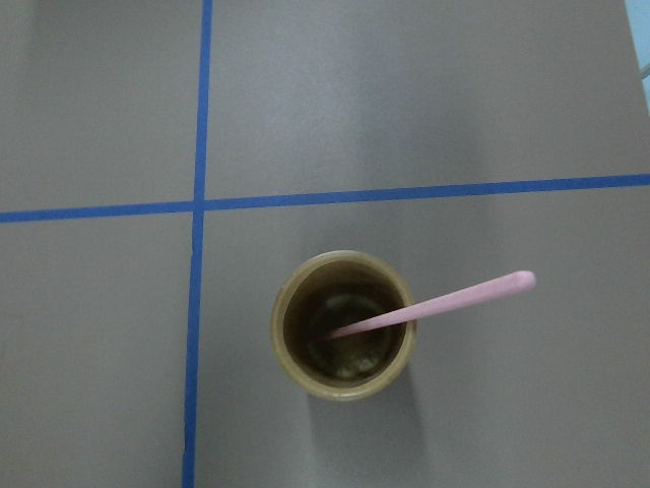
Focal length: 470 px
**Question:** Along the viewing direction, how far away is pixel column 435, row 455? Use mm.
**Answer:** Roughly 360 mm.

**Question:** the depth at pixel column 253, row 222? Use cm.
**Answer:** Somewhere near 41.6 cm.

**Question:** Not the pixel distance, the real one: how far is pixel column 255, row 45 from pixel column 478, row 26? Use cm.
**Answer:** approx 21.4 cm

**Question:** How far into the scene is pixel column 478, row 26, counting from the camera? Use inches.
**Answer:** Its depth is about 17.5 in.

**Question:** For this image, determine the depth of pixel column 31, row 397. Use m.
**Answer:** It's about 0.395 m away.

